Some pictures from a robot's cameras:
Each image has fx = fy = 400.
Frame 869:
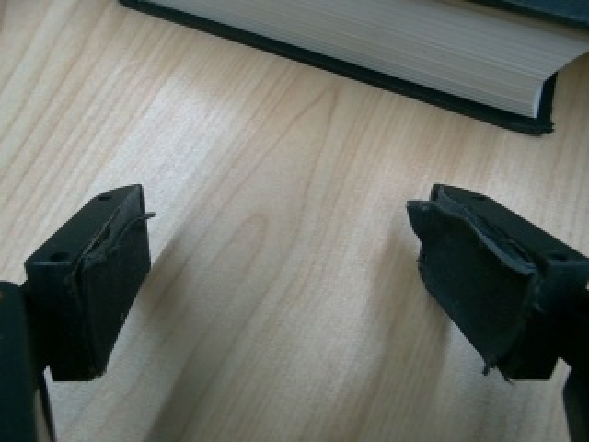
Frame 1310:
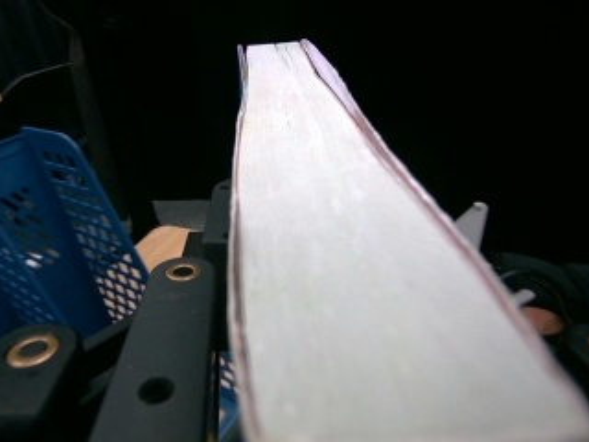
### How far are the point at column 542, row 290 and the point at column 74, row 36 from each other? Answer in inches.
54.1 inches

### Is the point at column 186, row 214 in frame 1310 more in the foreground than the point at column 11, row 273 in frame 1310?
No

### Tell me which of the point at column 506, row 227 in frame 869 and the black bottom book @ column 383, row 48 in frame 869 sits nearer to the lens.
The point at column 506, row 227 in frame 869

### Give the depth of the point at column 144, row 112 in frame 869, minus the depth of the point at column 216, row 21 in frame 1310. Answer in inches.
-40.5 inches

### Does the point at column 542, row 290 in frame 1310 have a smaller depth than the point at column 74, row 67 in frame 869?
No

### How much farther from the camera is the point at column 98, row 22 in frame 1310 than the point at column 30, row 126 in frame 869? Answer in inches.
42.4 inches

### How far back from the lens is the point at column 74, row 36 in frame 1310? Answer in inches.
46.6 inches

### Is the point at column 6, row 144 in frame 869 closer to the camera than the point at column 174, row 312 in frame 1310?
No

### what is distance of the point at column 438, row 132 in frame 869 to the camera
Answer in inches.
4.9 inches

